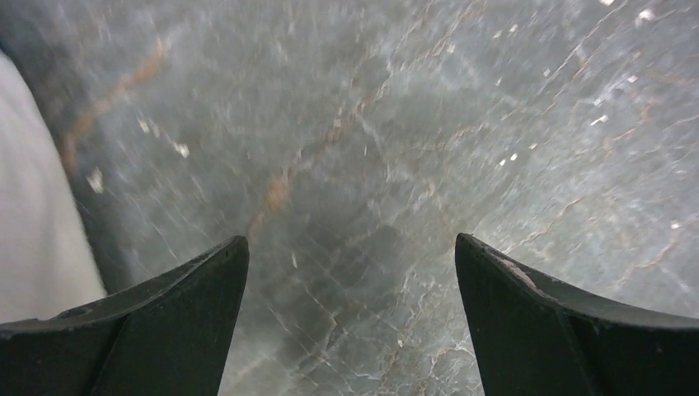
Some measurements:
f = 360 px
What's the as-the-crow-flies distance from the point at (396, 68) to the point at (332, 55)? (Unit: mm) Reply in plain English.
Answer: Estimated: 37 millimetres.
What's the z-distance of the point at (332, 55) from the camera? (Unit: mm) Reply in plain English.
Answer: The camera is 202 millimetres from the point at (332, 55).
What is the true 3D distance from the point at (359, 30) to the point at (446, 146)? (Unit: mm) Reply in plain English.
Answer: That's roughly 83 millimetres.
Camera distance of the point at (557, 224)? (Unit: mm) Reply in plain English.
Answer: It's 201 millimetres away.
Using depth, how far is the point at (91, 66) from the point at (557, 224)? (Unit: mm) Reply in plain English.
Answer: 274 millimetres or so.
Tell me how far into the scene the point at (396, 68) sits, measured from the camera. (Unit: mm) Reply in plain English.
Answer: Estimated at 204 millimetres.
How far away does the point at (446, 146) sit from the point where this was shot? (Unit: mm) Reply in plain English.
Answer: 201 millimetres, roughly.
